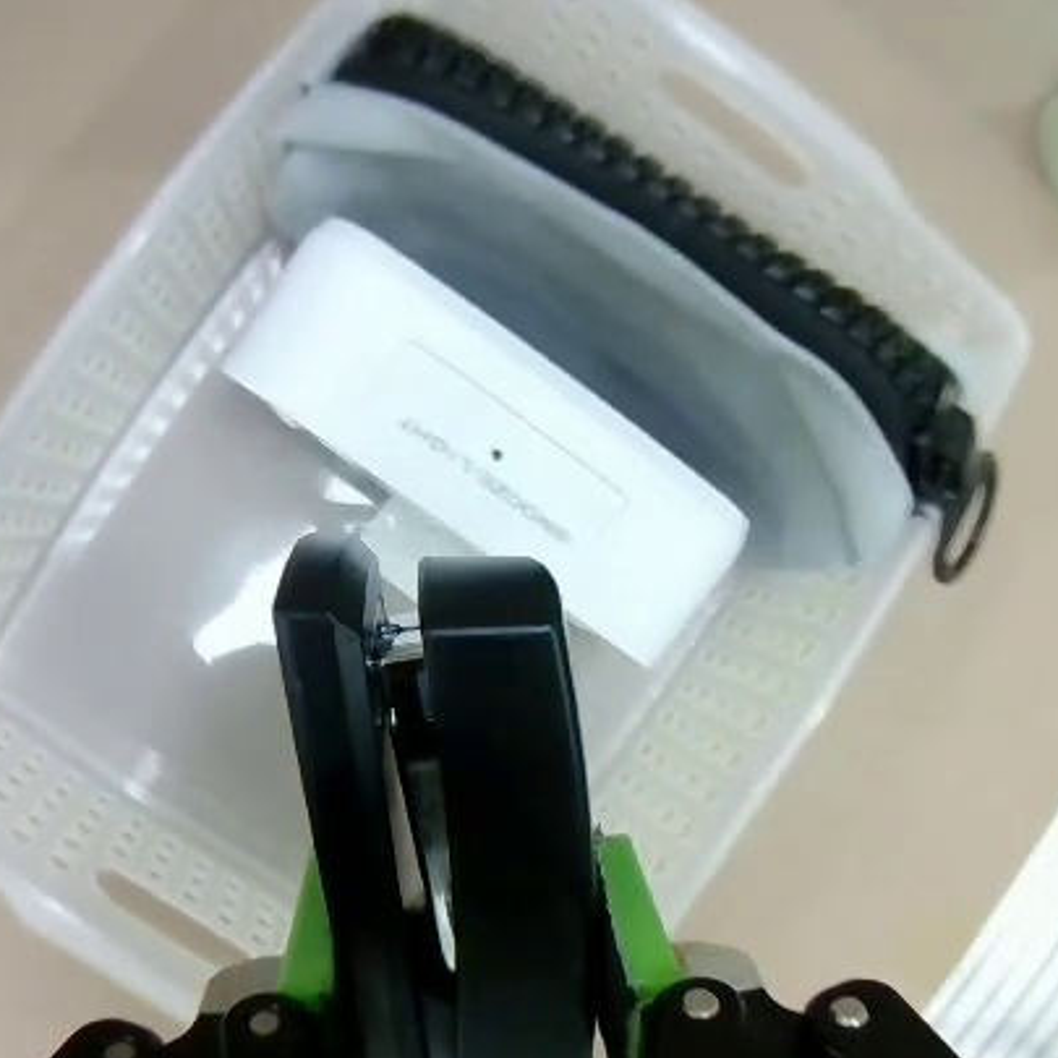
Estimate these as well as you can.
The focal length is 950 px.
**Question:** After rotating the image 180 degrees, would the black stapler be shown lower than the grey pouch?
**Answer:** no

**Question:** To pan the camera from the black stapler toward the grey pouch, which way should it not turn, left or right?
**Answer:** left

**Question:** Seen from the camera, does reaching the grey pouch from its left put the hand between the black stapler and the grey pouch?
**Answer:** yes

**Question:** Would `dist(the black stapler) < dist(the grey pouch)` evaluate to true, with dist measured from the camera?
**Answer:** yes

